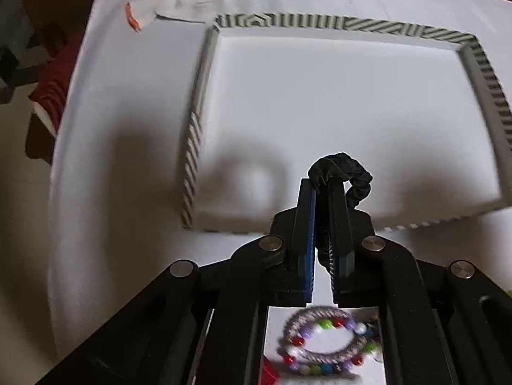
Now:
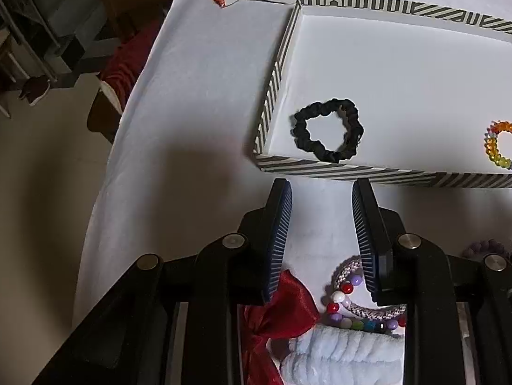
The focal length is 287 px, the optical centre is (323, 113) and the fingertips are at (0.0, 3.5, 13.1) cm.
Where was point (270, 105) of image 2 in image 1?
[194, 155]
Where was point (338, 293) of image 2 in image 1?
[292, 347]
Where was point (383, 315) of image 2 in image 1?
[337, 358]
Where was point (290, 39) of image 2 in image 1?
[209, 72]
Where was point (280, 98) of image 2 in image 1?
[203, 147]
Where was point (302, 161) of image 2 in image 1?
[230, 218]
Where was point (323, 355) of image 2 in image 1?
out of view
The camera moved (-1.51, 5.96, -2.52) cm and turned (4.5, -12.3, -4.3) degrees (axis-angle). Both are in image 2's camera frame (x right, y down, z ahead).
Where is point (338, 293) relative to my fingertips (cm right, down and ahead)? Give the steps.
Same point in image 1: (292, 347)
Lens distortion: too large to triangulate
Depth by eye ≈ 18.0 cm
Right of the camera ≈ 1.1 cm
Down from the camera ≈ 13.2 cm
Offset = (right, down, depth) − fingertips = (1.1, 13.2, 18.0) − (0.0, 3.5, 13.1) = (1.1, 9.7, 4.9) cm
Between the fingers? no
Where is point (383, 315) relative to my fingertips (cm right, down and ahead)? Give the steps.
Same point in image 1: (337, 358)
Lens distortion: too large to triangulate
Depth by eye ≈ 17.5 cm
Right of the camera ≈ 4.5 cm
Down from the camera ≈ 15.3 cm
Offset = (right, down, depth) − fingertips = (4.5, 15.3, 17.5) − (0.0, 3.5, 13.1) = (4.5, 11.8, 4.4) cm
Between the fingers? no
